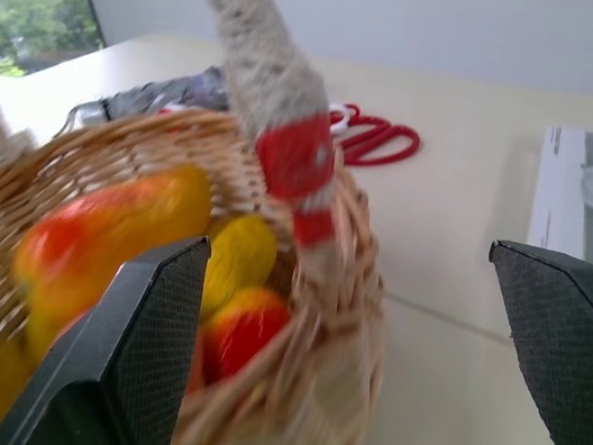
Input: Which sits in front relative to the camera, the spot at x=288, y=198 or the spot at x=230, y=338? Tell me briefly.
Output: The nearer one is the spot at x=288, y=198.
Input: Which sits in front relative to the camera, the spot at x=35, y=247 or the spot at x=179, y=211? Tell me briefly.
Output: The nearer one is the spot at x=35, y=247.
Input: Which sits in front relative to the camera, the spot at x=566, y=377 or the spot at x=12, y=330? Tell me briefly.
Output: The nearer one is the spot at x=566, y=377.
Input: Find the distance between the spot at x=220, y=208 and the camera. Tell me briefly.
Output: That's 10.8 inches.
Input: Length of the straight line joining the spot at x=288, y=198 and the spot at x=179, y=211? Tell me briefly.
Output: Roughly 5.3 inches in a straight line.
